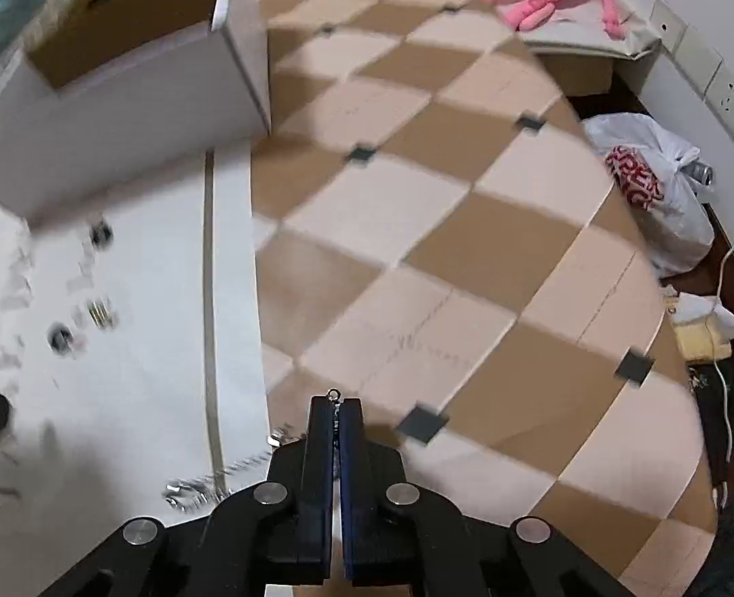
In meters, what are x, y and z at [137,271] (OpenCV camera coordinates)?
(-0.108, -0.013, 0.177)

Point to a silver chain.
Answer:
[229, 470]

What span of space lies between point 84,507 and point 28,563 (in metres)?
0.06

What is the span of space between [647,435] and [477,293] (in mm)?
86

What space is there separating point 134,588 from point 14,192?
0.24 m

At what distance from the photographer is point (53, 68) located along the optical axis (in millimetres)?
209

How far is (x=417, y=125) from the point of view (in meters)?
0.19

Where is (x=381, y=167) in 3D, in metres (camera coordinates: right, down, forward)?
(0.007, -0.058, 0.179)

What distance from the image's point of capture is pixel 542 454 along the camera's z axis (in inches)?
5.01

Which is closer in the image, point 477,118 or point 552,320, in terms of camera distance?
point 552,320

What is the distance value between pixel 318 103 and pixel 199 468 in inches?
7.15

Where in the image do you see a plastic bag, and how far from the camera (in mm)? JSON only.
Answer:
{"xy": [650, 181], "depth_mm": 453}

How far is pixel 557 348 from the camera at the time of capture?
0.460 feet

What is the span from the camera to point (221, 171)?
0.19 metres

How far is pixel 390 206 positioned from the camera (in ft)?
0.56

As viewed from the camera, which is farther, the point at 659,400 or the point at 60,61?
the point at 60,61

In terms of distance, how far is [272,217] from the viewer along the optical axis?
0.18 m

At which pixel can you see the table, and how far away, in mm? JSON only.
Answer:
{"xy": [474, 249], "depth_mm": 159}

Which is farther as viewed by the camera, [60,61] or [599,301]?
[60,61]

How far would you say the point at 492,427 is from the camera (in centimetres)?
13.3
